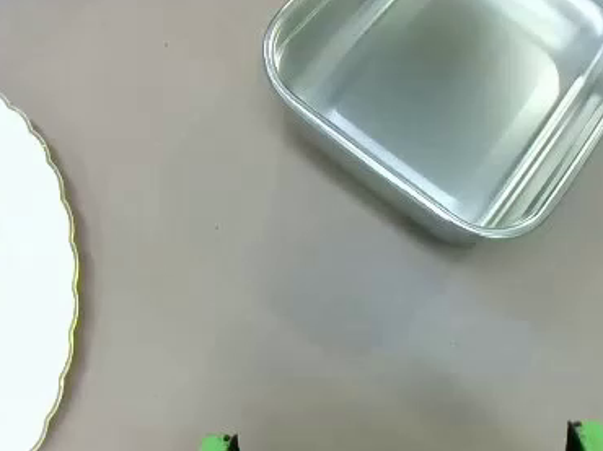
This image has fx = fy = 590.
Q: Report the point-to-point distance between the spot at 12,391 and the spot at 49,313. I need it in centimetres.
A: 3.9 cm.
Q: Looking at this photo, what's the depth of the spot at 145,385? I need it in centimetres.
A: 24.3 cm.
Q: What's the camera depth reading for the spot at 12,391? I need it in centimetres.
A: 23.0 cm.
